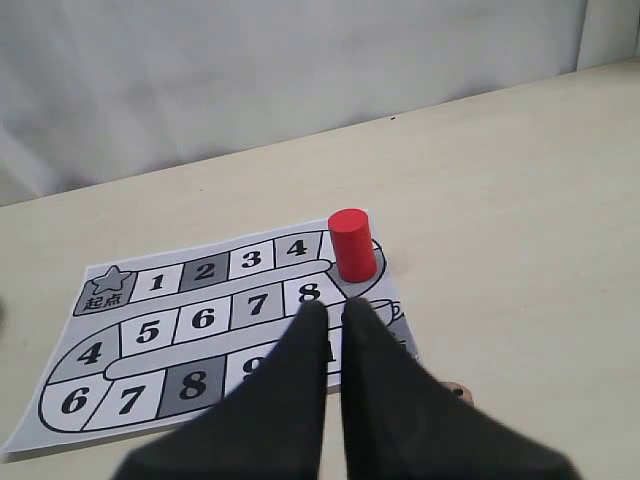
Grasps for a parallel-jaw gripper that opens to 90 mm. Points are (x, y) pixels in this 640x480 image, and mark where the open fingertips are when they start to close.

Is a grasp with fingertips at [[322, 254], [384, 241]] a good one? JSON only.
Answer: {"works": true}

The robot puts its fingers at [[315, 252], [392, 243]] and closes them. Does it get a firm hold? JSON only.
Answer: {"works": true}

